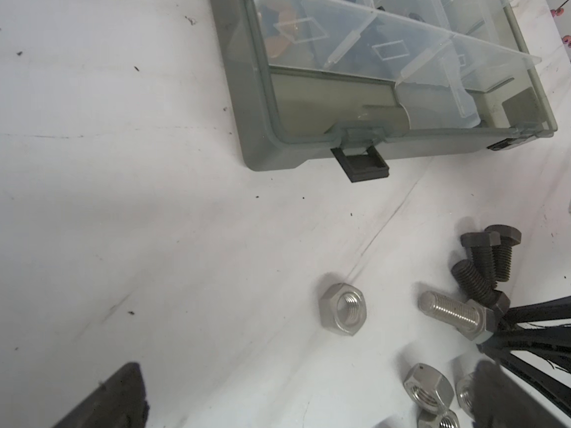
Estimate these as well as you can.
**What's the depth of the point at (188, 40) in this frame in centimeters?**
18.7 cm.

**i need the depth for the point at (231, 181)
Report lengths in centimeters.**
18.0 cm.

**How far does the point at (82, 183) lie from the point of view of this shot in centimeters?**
14.9 cm.

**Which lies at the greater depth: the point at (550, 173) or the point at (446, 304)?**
The point at (550, 173).

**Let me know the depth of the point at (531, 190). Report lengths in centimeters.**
33.4 cm.

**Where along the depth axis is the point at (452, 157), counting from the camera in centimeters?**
28.1 cm.

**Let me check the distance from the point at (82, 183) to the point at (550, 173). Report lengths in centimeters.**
45.2 cm.

